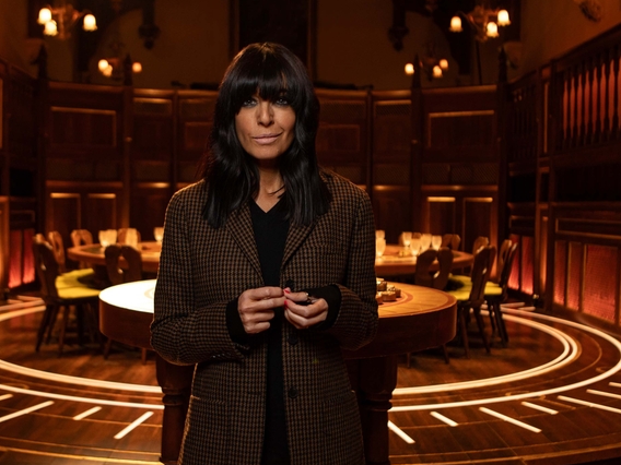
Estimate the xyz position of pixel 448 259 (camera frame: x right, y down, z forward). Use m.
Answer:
(1.01, 0.20, 5.52)

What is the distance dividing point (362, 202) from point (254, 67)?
34 centimetres

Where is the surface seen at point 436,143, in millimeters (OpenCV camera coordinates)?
(1685, -1192, 10166)

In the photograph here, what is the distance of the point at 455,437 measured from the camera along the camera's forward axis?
377cm

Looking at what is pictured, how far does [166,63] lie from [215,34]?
963 mm

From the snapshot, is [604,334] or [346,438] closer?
[346,438]

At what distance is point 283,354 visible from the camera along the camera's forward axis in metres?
1.38

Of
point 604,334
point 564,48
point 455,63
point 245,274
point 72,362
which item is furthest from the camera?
point 455,63

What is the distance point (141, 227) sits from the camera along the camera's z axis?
1028 centimetres

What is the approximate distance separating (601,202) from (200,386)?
6.43 meters

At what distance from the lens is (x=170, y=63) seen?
12486 millimetres

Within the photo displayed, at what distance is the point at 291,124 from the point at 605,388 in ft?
13.6

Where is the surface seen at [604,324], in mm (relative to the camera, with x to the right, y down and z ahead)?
(2701, 855, 7059)

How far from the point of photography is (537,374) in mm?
5267

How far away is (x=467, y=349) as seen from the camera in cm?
589

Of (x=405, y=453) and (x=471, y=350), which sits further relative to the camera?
(x=471, y=350)

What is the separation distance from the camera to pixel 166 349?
140 centimetres

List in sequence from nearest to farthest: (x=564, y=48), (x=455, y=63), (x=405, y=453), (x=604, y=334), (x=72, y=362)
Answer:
(x=405, y=453)
(x=72, y=362)
(x=604, y=334)
(x=564, y=48)
(x=455, y=63)

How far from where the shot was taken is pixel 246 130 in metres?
1.40

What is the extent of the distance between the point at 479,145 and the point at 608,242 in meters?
3.20

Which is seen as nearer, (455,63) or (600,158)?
(600,158)

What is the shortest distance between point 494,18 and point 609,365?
383 centimetres

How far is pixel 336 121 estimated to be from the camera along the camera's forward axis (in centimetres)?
1046
